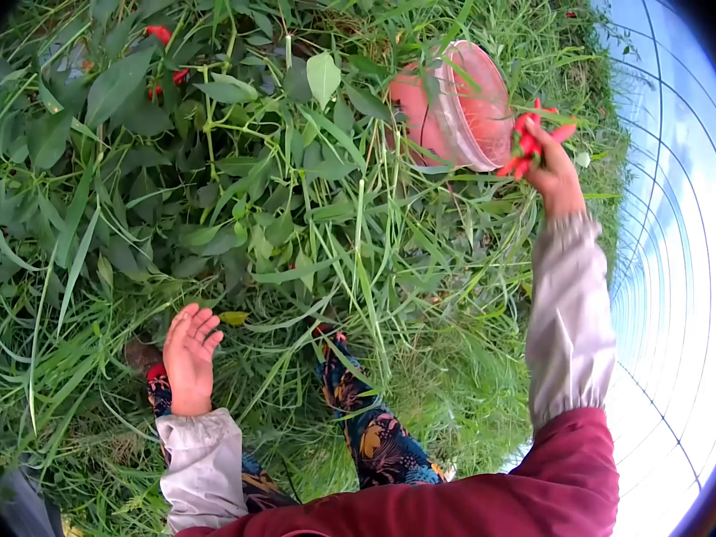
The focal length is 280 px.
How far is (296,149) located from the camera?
0.847 feet

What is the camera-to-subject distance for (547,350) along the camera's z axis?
0.797ft

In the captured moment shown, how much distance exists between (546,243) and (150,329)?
3.038ft

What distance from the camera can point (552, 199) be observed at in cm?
29.3

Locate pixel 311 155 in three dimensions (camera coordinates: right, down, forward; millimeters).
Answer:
(-52, -131, 295)

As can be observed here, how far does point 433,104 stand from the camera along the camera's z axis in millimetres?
426

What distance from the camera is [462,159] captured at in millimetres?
493

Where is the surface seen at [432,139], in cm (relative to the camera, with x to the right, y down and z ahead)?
(15.6, -26.4, 50.7)

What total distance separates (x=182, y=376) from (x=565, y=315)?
19.34 inches

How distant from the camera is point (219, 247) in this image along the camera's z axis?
326 millimetres

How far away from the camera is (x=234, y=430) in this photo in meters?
0.303

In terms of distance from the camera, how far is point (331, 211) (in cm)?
39.7

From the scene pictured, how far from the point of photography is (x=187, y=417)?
0.271 m

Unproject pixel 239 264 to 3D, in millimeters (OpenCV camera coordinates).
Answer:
(-201, -8, 440)

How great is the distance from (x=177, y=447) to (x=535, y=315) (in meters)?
0.488
